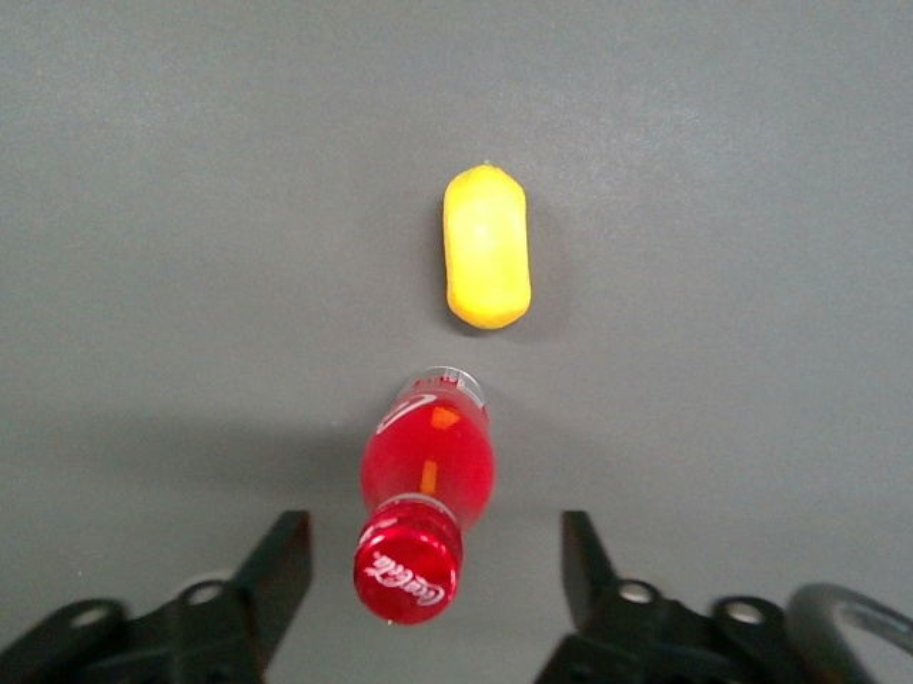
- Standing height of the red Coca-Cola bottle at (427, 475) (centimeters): 19
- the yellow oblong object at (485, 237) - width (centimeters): 4
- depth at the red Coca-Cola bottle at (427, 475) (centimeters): 17
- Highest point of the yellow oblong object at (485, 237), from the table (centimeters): 4
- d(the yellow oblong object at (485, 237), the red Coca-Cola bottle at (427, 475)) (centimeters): 14
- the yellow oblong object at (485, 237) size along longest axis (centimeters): 8
